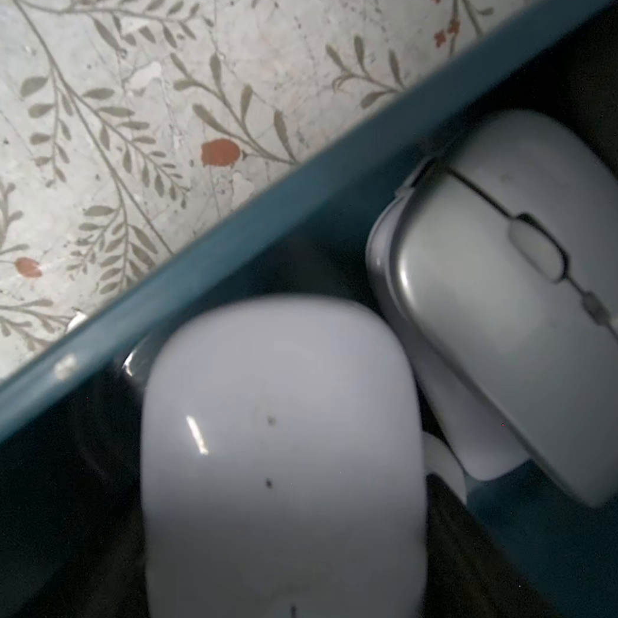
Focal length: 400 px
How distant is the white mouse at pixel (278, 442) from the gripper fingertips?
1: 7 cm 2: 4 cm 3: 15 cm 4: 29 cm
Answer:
2
